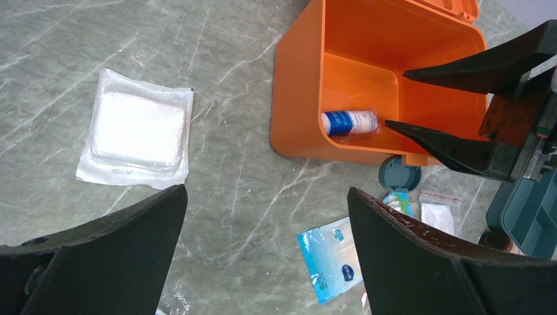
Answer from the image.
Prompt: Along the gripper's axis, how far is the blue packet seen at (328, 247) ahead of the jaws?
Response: roughly 5.8 centimeters

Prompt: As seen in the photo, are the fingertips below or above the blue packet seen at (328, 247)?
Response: above

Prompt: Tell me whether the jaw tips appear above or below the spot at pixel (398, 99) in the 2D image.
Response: below

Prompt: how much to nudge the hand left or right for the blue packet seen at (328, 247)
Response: right: 6.8 centimeters

